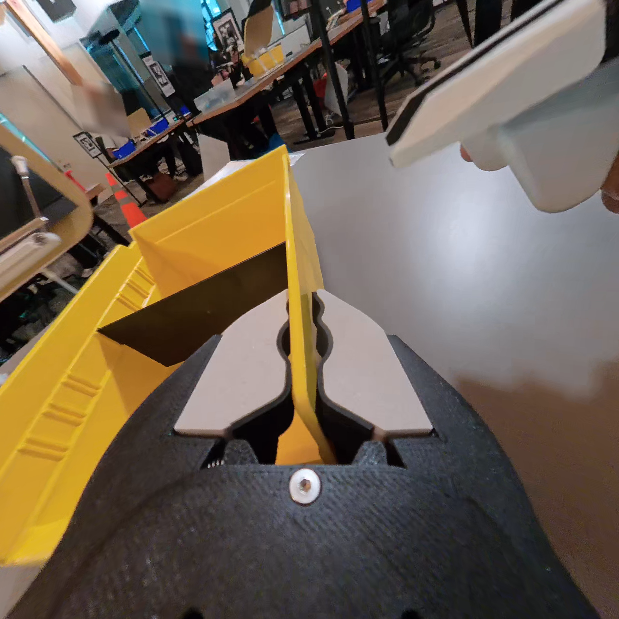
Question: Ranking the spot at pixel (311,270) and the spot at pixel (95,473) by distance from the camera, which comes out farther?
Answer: The spot at pixel (311,270) is the farther one.

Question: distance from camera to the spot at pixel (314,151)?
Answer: 54.1 cm.

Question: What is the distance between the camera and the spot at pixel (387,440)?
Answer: 6.2 cm or so.

